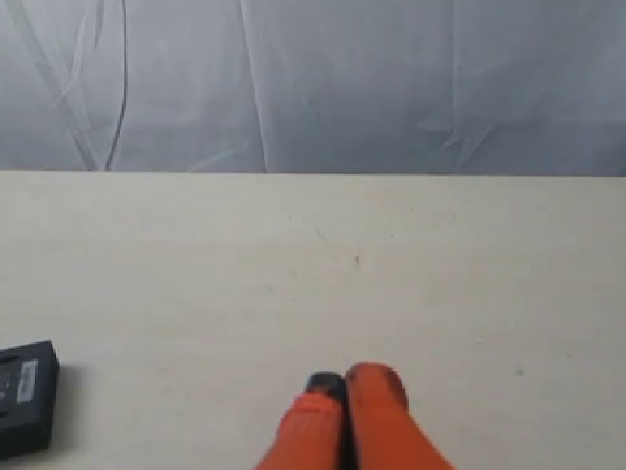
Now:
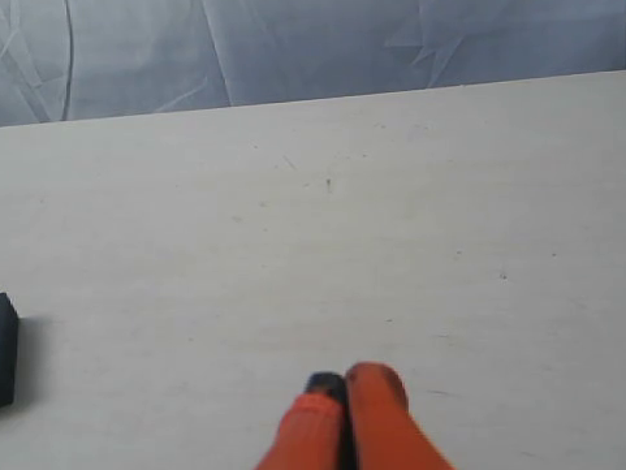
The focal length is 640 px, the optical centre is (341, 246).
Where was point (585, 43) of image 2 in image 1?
[606, 146]
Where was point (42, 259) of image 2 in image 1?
[83, 307]
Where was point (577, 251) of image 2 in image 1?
[587, 355]
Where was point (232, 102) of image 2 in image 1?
[268, 169]
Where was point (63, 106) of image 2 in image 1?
[109, 154]
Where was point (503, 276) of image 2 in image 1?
[516, 372]
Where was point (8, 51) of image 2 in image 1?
[65, 99]
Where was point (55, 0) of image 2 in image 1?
[115, 58]
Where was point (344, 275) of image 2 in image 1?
[365, 353]
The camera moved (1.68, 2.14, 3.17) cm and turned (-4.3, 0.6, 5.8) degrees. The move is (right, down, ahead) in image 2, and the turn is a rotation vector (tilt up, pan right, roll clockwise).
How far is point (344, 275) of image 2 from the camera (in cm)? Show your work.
Match in image 1: (365, 353)
Lens distortion: small
Corrected for the turn = (365, 353) rotated by (4.3, -0.6, -5.8) degrees = (366, 302)
Disparity in y = 302 - 275 = 27 px
Pixels from centre = 302 - 246 = 56 px
Depth = (focal length * move down - pixels from centre * move ahead) / disparity = (640 * 2.14 - 56 * 3.17) / 27 = (1369.6 - 177.52) / 27 = 1192.08 / 27 = 44.2 cm
